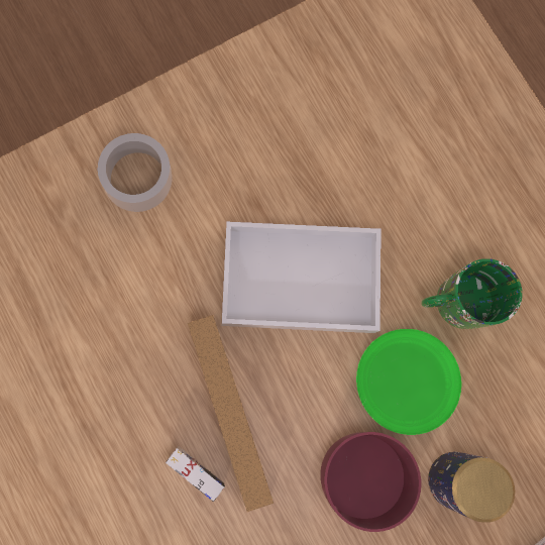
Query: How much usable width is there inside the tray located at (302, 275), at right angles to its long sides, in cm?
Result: 13 cm.
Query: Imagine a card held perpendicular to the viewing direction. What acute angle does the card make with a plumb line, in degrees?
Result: 79 deg.
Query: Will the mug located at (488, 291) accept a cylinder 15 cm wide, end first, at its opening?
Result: No.
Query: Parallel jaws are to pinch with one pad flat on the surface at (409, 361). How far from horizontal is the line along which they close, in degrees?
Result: 90 deg.
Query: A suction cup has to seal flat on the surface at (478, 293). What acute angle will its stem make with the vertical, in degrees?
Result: 0 deg.
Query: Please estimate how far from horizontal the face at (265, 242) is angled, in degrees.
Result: 0 deg.
